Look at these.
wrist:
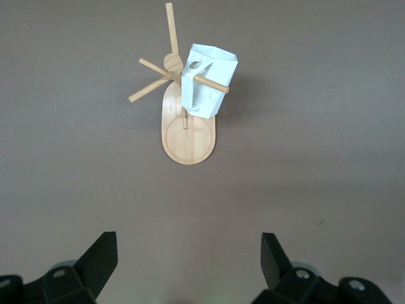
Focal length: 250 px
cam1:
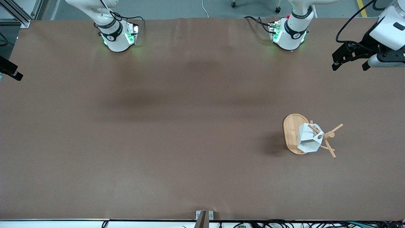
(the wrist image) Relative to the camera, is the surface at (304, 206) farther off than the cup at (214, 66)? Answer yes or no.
yes

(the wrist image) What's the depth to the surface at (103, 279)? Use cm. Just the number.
13.0

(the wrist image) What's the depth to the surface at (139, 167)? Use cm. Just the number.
65.1

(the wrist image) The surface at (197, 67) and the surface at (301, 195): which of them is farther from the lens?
surface at (301, 195)

